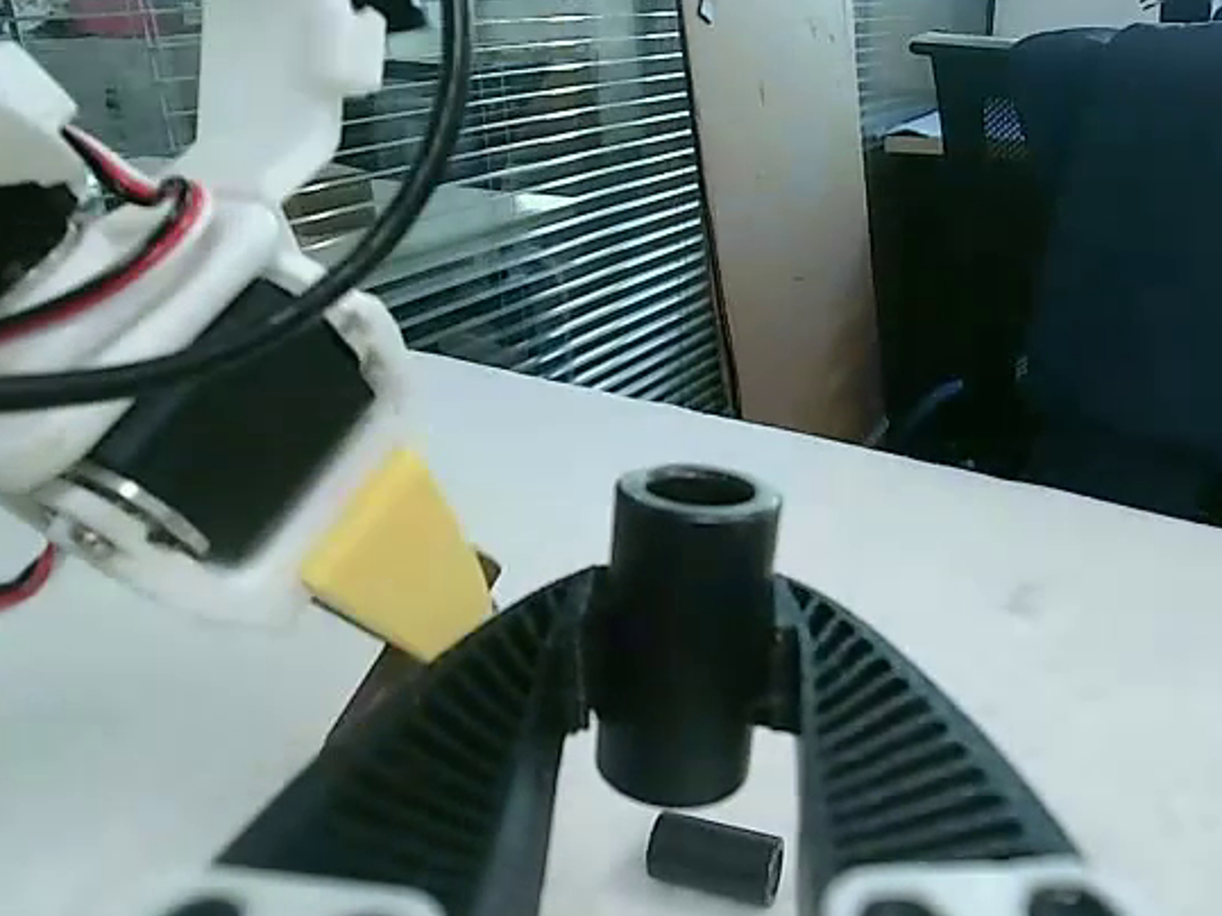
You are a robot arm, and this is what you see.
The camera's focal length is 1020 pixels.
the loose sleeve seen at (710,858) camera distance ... 26.5 centimetres.
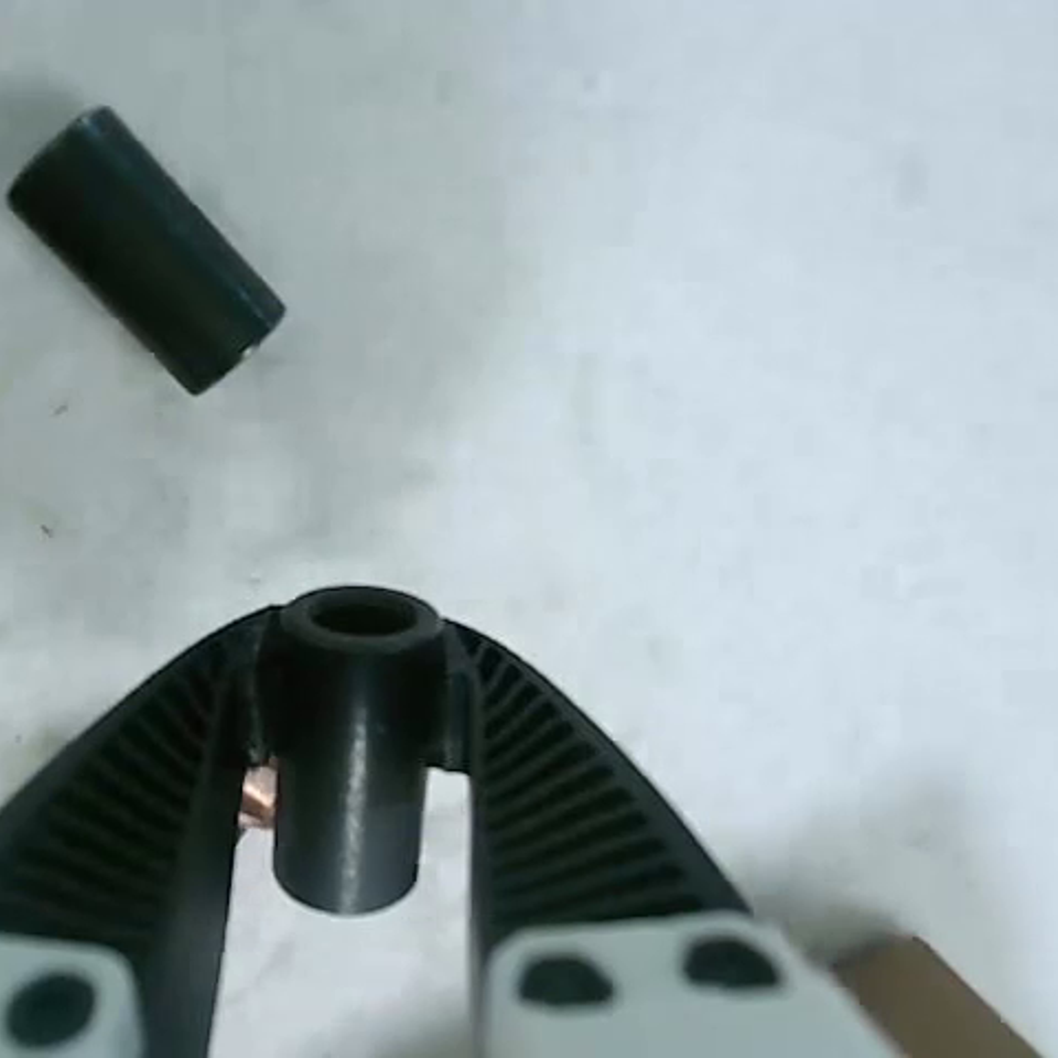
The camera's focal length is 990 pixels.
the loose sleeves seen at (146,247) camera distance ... 13.4 centimetres.
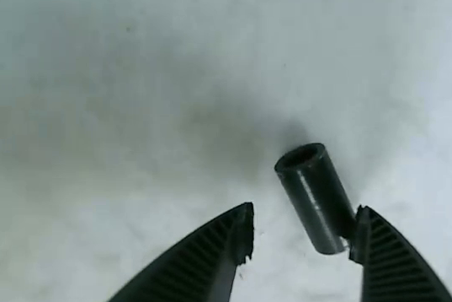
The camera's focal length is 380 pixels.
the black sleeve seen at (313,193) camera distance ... 11.3 centimetres.
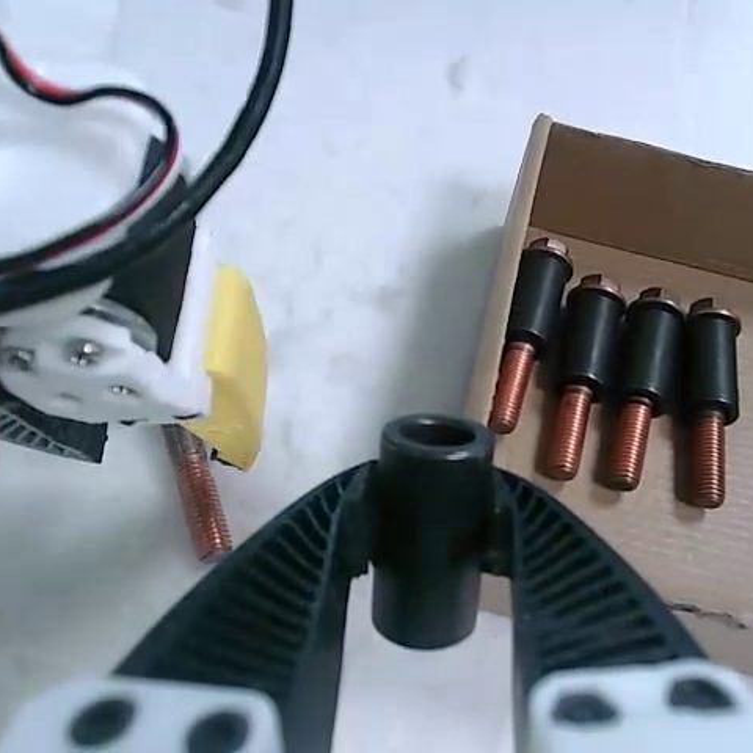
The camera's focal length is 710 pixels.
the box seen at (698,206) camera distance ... 24.9 centimetres.
